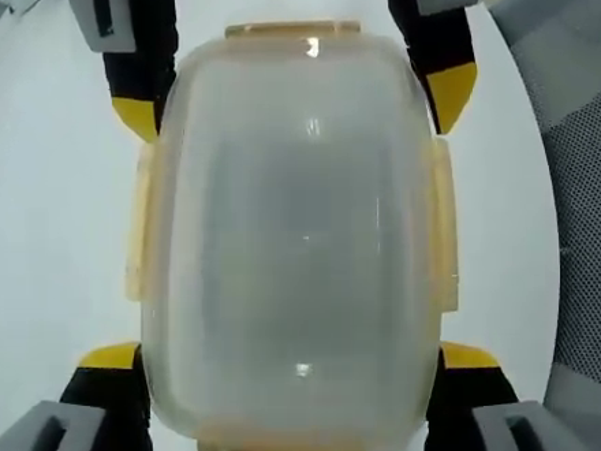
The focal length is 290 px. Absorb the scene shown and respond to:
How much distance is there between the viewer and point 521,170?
162 millimetres

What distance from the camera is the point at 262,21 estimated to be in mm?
195

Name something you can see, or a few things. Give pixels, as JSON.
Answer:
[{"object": "white table", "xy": [22, 223]}, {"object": "clear plastic container", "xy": [288, 237]}]

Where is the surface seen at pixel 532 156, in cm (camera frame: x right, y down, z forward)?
(17.5, -5.0, 16.3)

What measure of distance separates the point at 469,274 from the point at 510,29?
10.07 inches

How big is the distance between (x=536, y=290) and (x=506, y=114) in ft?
0.435

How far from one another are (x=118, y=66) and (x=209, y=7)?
192 millimetres

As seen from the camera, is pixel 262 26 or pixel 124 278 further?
pixel 124 278

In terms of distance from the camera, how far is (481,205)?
16.1cm

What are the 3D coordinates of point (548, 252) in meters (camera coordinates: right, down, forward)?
(0.178, 0.022, 0.151)

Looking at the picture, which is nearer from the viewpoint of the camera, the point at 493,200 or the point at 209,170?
the point at 209,170

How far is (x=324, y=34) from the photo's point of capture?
119 millimetres

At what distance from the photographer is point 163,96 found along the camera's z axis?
0.323ft

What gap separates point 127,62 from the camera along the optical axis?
0.256ft

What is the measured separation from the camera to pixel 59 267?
0.175m

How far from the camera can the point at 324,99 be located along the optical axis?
13.3 centimetres

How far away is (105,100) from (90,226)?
4.42 inches

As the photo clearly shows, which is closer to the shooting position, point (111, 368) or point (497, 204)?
point (111, 368)
